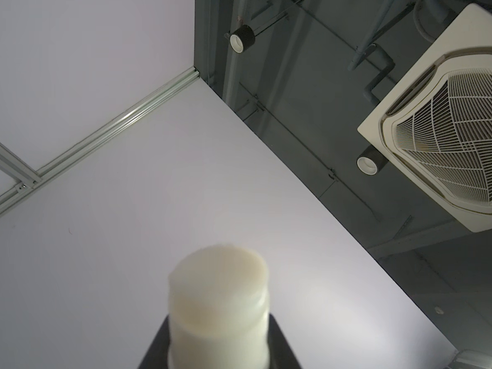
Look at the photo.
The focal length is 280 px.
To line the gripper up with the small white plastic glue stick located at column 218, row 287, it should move 0.1 centimeters left and 3.6 centimeters up.
